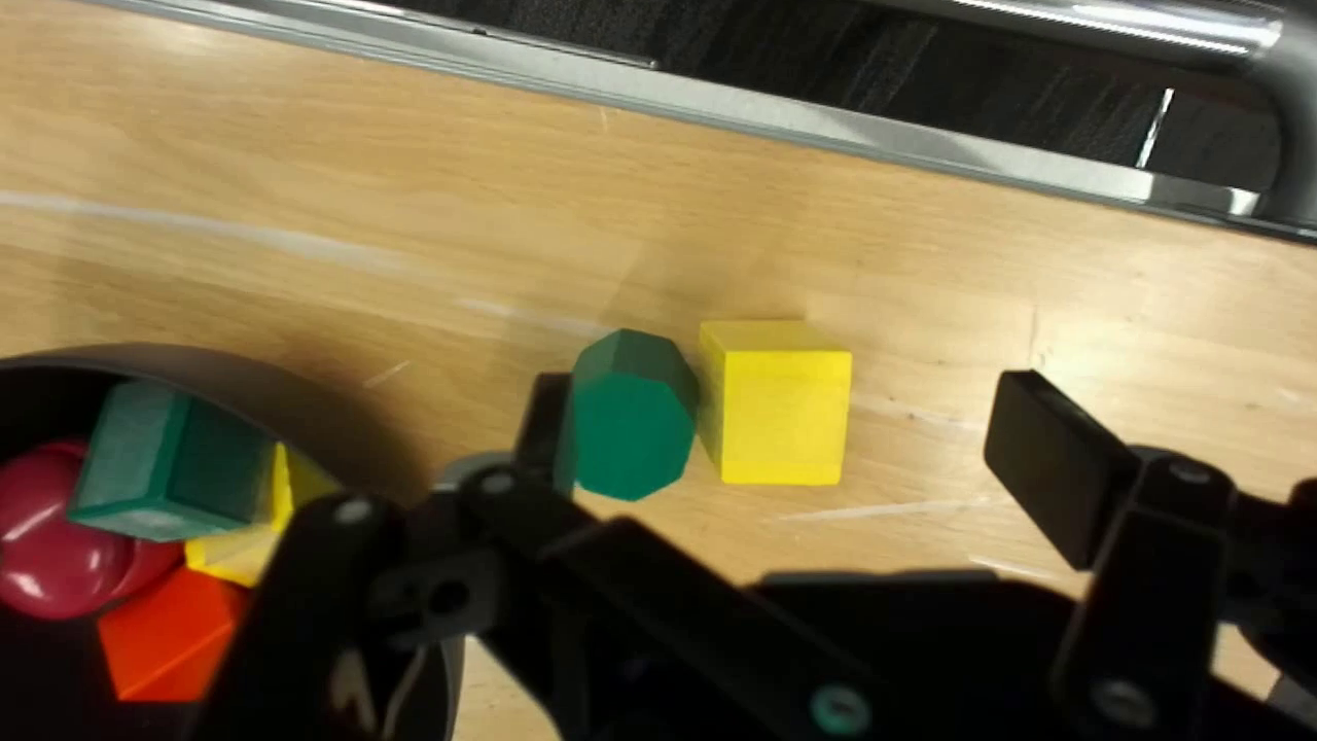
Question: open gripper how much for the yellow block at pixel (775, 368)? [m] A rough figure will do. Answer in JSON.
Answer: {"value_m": 0.04}

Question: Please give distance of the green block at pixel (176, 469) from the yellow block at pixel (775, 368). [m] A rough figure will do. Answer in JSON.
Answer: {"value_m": 0.15}

